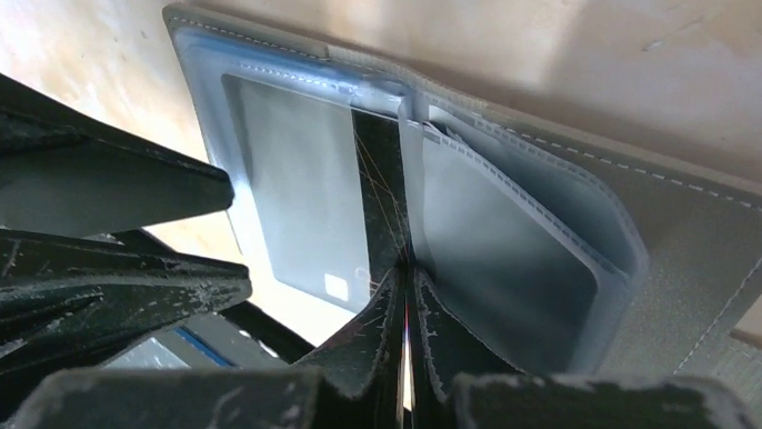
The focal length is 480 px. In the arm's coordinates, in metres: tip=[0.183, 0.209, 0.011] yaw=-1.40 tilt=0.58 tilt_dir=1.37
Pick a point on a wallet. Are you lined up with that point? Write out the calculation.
Wallet: at (599, 251)
Spot straight below the gripper: (414, 269)
Offset right in the image ≈ 0.051 m
Offset up in the image ≈ 0.038 m
Image right, in the arm's axes = (cos(yaw), sin(yaw)) = (cos(-1.40), sin(-1.40)) = (0.170, -0.985)
Image up, in the arm's axes = (-sin(yaw), cos(yaw)) = (0.985, 0.170)
Move = offset right × image right + offset up × image up = 0.051 × (0.170, -0.985) + 0.038 × (0.985, 0.170) = (0.046, -0.044) m
New position = tip + move = (0.183, 0.209) + (0.046, -0.044) = (0.229, 0.165) m
Length of the move = √(0.046² + (-0.044)²) = 0.064 m
Lined up (within 0.02 m)? 0.064 ≥ 0.02, so no
